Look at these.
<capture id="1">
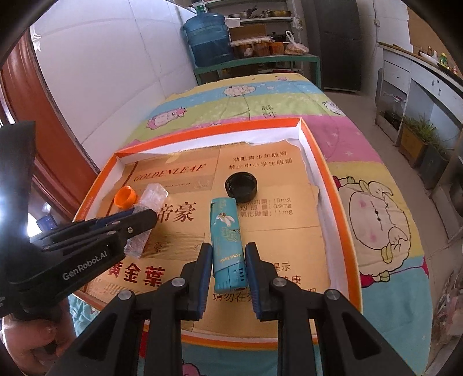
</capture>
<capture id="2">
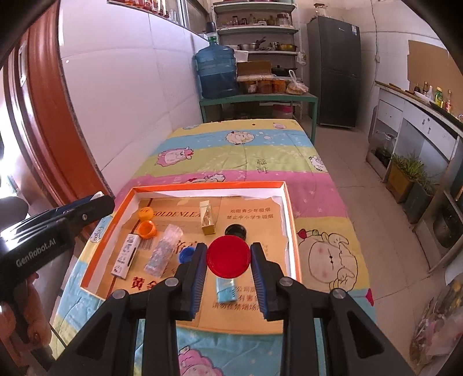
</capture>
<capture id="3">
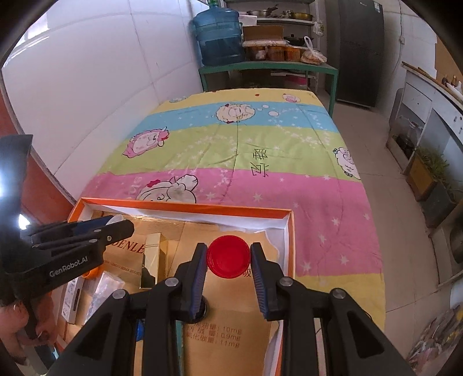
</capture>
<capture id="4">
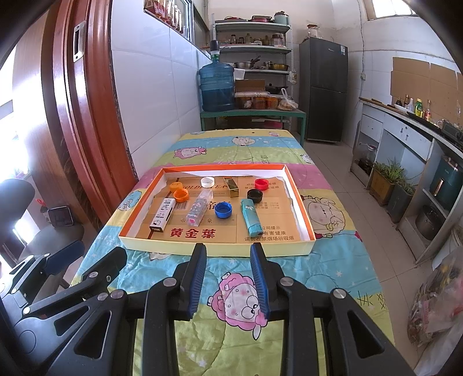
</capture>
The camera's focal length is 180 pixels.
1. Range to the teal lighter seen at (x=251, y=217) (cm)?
28.9
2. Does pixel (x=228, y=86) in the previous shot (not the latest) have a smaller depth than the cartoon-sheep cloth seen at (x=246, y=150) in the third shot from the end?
no
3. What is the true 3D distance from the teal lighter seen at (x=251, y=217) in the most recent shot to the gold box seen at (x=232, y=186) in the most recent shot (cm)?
9.0
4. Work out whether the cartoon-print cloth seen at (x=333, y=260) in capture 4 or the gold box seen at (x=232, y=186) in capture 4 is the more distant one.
gold box
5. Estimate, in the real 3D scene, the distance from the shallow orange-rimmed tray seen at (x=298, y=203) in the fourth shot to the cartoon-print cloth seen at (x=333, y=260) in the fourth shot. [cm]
11.7
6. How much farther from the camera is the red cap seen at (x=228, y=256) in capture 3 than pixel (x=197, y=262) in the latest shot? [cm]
2.1
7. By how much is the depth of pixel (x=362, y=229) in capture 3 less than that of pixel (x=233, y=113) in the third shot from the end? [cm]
165.1
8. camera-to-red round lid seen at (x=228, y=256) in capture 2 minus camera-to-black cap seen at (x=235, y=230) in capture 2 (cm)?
-13.1
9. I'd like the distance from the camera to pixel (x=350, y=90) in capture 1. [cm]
147.5
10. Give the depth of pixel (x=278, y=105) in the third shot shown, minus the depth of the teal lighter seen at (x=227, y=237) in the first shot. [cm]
23.3
